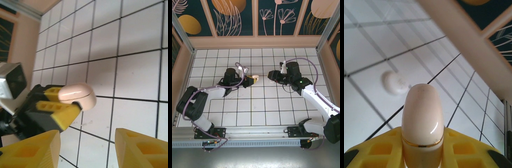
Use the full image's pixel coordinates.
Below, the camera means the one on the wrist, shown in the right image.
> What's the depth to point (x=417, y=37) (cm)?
about 44.7 centimeters
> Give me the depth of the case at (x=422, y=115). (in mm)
about 66 millimeters
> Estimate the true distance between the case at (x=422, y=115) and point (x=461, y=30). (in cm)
about 65.1 centimeters
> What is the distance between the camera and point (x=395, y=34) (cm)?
about 37.4 centimeters
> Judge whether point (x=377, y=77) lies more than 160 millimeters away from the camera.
yes
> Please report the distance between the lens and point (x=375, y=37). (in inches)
about 12.3 inches
